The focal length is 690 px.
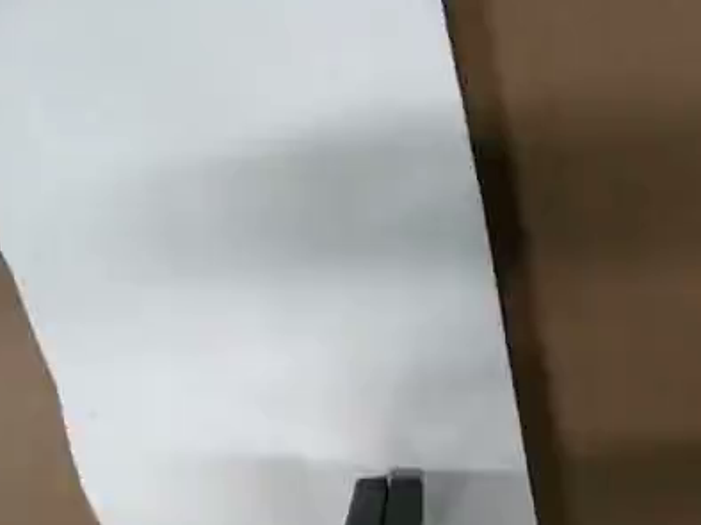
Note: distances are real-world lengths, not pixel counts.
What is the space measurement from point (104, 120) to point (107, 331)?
0.063 metres

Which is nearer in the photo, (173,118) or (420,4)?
(420,4)

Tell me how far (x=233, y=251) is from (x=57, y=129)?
0.065 m

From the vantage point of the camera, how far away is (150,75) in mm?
171

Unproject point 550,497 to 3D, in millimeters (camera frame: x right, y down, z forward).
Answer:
(45, 53, 150)

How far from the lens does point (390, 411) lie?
160mm

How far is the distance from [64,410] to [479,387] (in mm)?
154

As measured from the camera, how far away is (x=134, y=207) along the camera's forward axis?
0.188m

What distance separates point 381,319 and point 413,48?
5.8 cm

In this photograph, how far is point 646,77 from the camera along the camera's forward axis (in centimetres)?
11.6

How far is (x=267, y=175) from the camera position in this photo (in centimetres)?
16.0

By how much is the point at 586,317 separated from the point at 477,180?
0.115 feet

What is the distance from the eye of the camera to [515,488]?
149 mm

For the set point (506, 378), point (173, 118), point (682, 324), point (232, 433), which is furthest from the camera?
point (232, 433)

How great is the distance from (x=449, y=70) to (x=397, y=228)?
34mm

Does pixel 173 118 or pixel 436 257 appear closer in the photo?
pixel 436 257

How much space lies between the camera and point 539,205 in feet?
0.439

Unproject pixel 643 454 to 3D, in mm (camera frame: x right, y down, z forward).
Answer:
(60, 39, 134)

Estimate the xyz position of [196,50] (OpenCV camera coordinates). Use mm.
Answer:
(-34, -48, 161)

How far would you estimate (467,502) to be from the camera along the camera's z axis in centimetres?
15.6

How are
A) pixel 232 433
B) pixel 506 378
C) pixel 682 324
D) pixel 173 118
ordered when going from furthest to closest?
1. pixel 232 433
2. pixel 173 118
3. pixel 506 378
4. pixel 682 324

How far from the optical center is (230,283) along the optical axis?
17.6cm

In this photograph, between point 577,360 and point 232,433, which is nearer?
point 577,360
